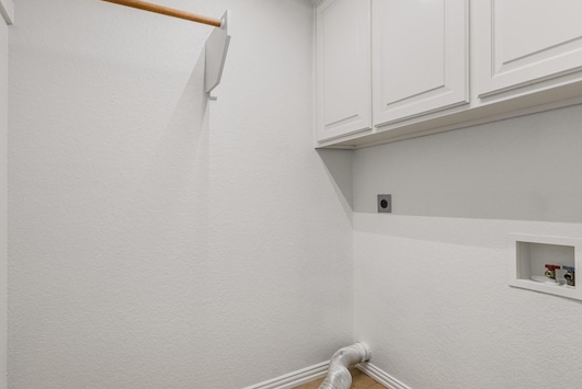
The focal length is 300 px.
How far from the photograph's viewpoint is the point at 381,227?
176 cm

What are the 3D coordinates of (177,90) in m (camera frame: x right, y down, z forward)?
(-0.55, -0.50, 1.45)

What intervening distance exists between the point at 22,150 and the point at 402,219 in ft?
5.73

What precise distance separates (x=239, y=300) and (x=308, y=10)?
1.72 meters

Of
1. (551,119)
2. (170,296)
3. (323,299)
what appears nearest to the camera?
(551,119)

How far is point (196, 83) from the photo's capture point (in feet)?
4.91

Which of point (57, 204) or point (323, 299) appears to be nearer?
point (57, 204)

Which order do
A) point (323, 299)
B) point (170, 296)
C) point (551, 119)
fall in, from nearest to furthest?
point (551, 119) → point (170, 296) → point (323, 299)

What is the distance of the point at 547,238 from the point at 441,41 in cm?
80

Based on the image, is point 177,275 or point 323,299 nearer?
point 177,275

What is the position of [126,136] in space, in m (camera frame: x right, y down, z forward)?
(-0.74, -0.26, 1.35)

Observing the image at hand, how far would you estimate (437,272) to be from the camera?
4.82 ft

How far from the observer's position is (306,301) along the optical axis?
180 centimetres

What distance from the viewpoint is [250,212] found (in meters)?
1.63

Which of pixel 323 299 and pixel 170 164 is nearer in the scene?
pixel 170 164

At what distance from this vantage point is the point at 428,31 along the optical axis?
1176 mm

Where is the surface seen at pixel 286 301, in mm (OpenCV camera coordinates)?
(-27, 612, 1731)

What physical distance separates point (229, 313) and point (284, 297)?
323 mm

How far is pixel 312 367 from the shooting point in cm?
179

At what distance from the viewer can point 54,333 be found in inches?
48.1

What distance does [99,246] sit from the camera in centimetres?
130

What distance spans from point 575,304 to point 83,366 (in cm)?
189

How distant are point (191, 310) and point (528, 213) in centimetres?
150
